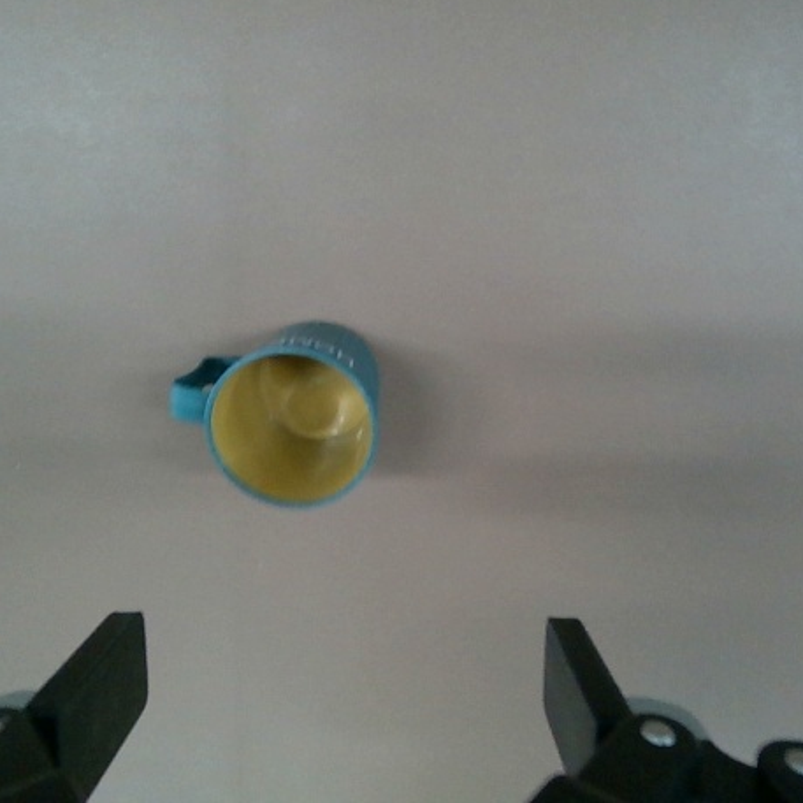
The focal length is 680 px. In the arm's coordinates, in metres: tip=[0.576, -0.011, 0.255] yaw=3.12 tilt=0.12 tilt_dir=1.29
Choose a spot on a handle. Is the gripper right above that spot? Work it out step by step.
Handle: at (190, 389)
Where the gripper would land: (387, 381)
Offset right in the picture ≈ -0.098 m
Offset up in the picture ≈ 0.015 m
Picture right, in the arm's axes = (cos(yaw), sin(yaw)) = (cos(3.12), sin(3.12)) = (-1.000, 0.022)
Picture up, in the arm's axes = (-sin(yaw), cos(yaw)) = (-0.022, -1.000)
Move = offset right × picture right + offset up × picture up = -0.098 × (-1.000, 0.022) + 0.015 × (-0.022, -1.000) = (0.098, -0.017) m
Goal = tip + move = (0.576, -0.011) + (0.098, -0.017) = (0.674, -0.028) m
Distance to move = √(0.098² + (-0.017)²) = 0.099 m
Lined up (within 0.02 m)? 0.099 ≥ 0.02, so no
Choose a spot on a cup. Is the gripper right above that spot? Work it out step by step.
Cup: at (289, 415)
Where the gripper would land: (387, 381)
Offset right in the picture ≈ -0.063 m
Offset up in the picture ≈ -0.021 m
Picture right, in the arm's axes = (cos(yaw), sin(yaw)) = (cos(3.12), sin(3.12)) = (-1.000, 0.022)
Picture up, in the arm's axes = (-sin(yaw), cos(yaw)) = (-0.022, -1.000)
Move = offset right × picture right + offset up × picture up = -0.063 × (-1.000, 0.022) + (-0.021) × (-0.022, -1.000) = (0.063, 0.020) m
Goal = tip + move = (0.576, -0.011) + (0.063, 0.020) = (0.639, 0.009) m
Distance to move = √(0.063² + 0.020²) = 0.066 m
Lined up (within 0.02 m)? 0.066 ≥ 0.02, so no
